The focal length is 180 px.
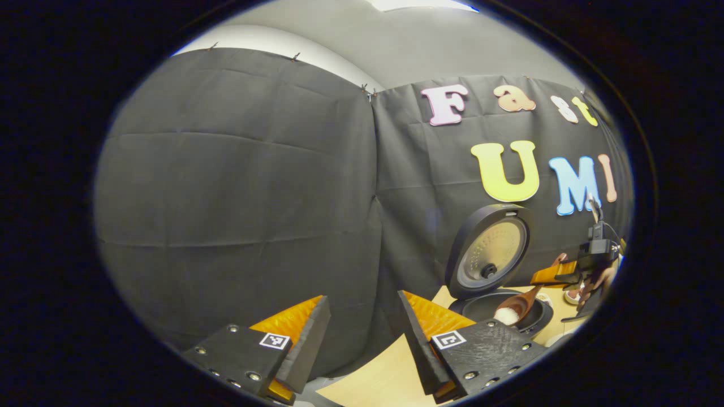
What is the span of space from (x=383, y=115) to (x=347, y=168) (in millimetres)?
516

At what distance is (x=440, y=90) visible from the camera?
2.696 feet

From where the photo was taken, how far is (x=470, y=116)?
74.0cm

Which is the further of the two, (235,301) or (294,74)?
(294,74)

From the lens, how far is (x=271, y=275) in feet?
1.715

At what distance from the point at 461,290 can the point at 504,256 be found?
0.492 feet

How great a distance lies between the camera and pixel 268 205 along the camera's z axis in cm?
55.4

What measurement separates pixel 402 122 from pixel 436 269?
3.225ft

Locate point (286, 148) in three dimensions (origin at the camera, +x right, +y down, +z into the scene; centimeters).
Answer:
(-29.3, -24.3, 62.1)

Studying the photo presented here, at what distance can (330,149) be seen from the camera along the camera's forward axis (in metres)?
0.790

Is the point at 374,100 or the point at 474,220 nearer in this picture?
the point at 474,220

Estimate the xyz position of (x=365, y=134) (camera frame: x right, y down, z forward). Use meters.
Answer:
(0.018, -0.466, 0.999)

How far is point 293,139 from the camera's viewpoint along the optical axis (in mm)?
647

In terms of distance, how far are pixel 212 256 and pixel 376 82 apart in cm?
307.3

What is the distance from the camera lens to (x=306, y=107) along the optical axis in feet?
2.295

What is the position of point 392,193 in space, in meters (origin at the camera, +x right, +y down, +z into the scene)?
(0.164, -0.066, 0.988)

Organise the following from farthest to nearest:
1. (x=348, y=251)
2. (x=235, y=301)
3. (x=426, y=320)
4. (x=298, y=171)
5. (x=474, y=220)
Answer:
(x=348, y=251)
(x=298, y=171)
(x=235, y=301)
(x=474, y=220)
(x=426, y=320)

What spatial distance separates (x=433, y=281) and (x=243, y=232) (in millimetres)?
955

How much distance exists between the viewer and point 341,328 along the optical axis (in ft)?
2.244

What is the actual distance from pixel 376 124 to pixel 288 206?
81.5 centimetres

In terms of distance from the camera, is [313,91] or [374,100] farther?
[374,100]

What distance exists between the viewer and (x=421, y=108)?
896 millimetres

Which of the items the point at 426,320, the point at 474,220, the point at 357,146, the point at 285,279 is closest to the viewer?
the point at 426,320
